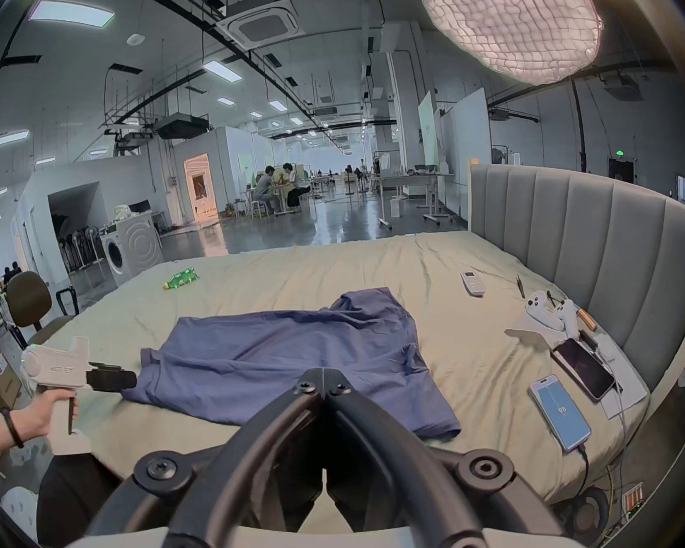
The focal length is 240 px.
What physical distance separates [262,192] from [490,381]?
19.254ft

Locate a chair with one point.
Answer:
(29, 301)

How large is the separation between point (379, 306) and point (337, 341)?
14.4 centimetres

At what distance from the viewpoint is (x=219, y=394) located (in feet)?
1.199

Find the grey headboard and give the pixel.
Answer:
(597, 253)

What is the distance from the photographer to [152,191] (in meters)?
5.697

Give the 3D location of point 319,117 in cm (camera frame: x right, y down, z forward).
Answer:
(-68.6, -519.8, 668.1)

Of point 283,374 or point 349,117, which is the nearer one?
point 283,374

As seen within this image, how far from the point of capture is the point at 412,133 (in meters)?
5.125

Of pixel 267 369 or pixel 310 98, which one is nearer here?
pixel 267 369

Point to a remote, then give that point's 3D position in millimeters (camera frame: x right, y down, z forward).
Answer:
[471, 283], at (390, 30, 644)

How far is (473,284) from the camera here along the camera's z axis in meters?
0.637

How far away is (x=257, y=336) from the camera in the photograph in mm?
527

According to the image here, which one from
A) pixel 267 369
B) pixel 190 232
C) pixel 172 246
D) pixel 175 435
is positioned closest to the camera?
pixel 175 435

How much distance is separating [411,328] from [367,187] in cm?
721.9

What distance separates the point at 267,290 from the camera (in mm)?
754

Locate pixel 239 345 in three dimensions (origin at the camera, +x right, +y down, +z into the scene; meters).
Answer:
(-0.238, 0.168, 0.497)

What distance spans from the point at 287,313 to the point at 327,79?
28.178 feet

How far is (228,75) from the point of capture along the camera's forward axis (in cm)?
330.5

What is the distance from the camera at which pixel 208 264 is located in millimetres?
1097

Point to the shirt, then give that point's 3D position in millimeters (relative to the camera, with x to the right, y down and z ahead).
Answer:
(269, 352), at (-156, 173, 478)
